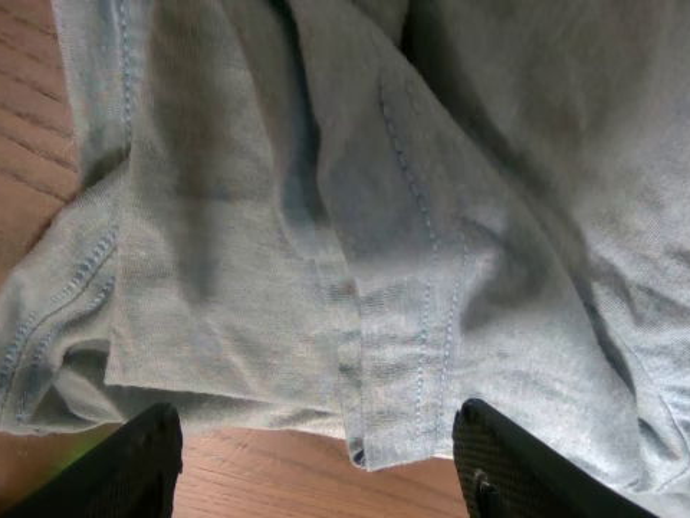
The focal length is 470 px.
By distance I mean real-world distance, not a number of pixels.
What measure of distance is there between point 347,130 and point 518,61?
4.1 cm

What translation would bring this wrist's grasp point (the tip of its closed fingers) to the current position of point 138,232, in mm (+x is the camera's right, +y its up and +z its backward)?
(-42, 40, -11)

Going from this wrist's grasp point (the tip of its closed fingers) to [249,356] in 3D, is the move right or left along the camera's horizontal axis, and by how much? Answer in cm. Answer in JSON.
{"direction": "left", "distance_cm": 2.0}

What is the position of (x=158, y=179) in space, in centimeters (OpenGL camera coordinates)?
(-4.2, 1.8, -10.2)

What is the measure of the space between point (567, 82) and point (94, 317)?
0.13m

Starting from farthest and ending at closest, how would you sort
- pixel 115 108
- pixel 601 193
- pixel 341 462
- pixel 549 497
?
pixel 341 462, pixel 601 193, pixel 115 108, pixel 549 497

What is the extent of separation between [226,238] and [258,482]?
13.0 cm

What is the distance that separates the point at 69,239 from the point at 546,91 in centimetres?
11.7

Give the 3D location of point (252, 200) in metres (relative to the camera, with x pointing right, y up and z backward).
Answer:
(-0.022, 0.014, -0.109)

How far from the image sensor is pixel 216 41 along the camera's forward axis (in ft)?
0.30

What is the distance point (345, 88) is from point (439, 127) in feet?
0.07

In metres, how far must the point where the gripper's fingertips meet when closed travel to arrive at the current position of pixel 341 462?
0.11

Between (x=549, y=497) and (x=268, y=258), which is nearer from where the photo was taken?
(x=549, y=497)

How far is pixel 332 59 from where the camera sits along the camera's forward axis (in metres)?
0.09

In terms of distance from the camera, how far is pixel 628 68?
0.11 m

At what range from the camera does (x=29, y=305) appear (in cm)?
11.3

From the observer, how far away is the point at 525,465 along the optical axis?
6.8 centimetres

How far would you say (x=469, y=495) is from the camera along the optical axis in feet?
0.29

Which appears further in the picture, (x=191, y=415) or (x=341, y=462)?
(x=341, y=462)

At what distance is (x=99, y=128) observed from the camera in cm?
10.1

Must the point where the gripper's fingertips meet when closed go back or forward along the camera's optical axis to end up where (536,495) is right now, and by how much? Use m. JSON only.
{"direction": "back", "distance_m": 0.030}

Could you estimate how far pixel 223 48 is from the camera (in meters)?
0.09

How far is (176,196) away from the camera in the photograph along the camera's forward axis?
105 mm

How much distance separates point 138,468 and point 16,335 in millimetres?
70

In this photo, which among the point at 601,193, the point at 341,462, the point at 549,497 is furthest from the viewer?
the point at 341,462

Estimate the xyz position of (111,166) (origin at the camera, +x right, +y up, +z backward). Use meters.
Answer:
(-0.055, 0.022, -0.107)

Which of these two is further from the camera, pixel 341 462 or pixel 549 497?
pixel 341 462
